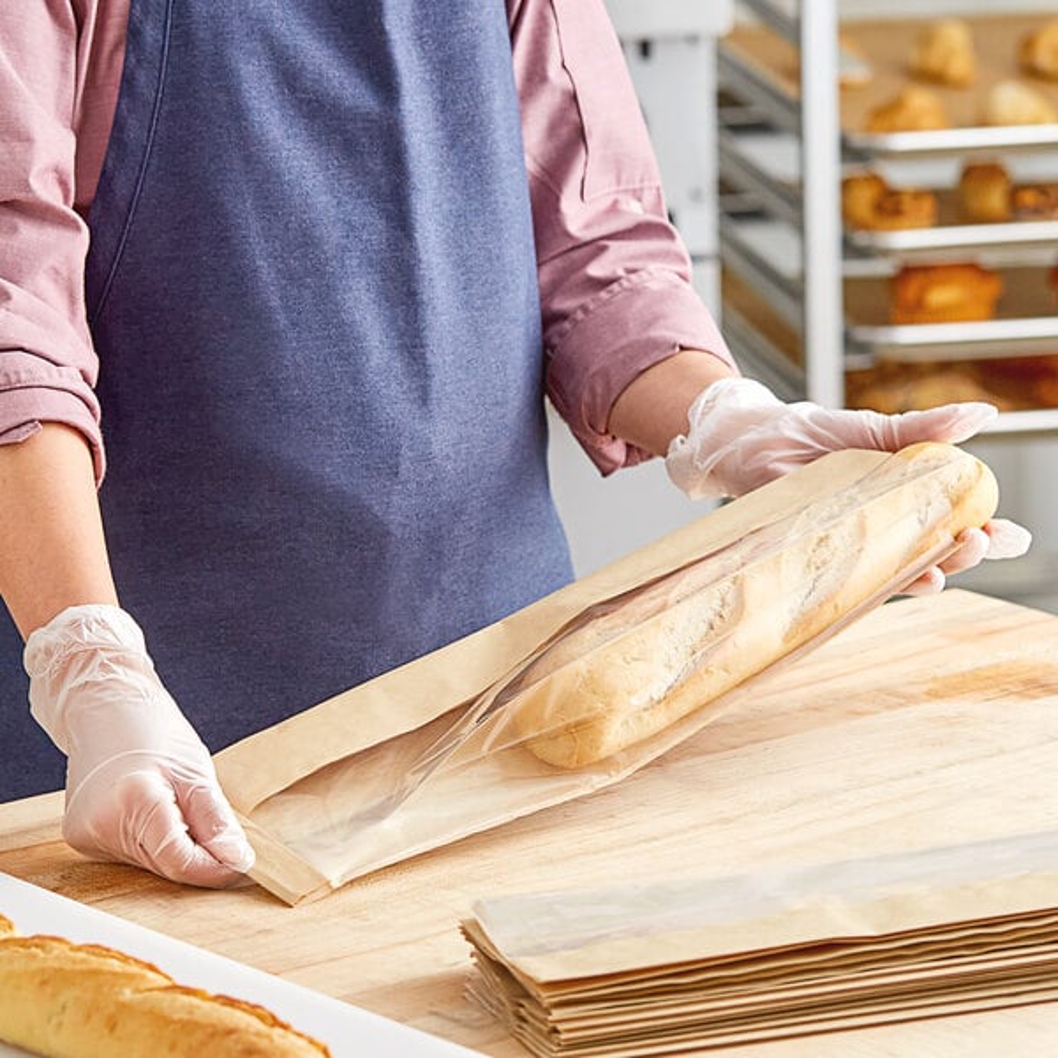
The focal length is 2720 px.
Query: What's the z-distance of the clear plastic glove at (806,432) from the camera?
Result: 1.523 m.
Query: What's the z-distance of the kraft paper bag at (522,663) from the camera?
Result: 1.380 m.
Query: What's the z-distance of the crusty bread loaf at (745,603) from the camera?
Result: 1.370 m.
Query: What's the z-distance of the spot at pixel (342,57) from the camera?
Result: 1.570 m.
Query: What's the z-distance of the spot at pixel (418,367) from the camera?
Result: 1.599 m.
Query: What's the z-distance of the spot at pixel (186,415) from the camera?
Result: 1.564 m.
